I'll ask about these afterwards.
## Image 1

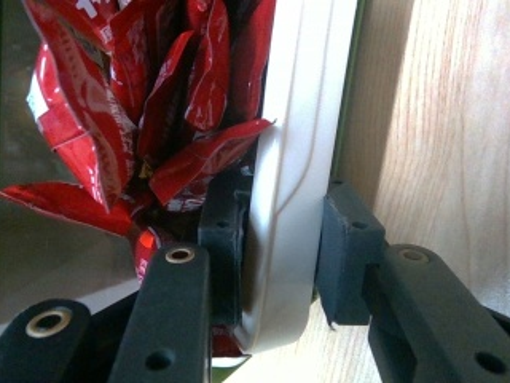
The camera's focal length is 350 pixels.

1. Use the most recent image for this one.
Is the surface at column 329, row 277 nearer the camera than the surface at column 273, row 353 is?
Yes
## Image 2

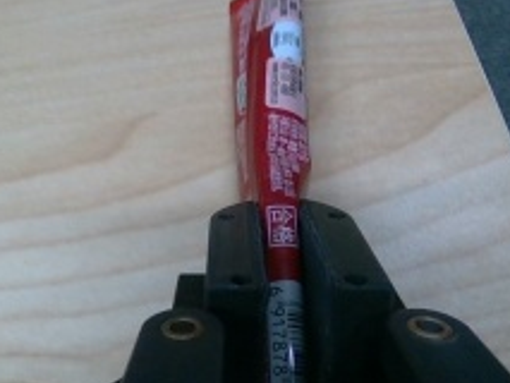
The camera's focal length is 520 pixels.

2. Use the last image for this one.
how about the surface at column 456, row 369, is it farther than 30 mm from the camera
Yes
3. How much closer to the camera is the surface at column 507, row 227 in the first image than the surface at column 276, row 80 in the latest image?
24 mm
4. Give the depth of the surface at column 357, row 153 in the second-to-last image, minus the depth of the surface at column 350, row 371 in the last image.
58 mm
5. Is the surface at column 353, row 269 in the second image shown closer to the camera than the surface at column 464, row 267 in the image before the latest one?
Yes
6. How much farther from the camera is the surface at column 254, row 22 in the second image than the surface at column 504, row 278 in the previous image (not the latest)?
43 mm
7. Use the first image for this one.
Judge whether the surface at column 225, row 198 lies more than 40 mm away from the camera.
Yes
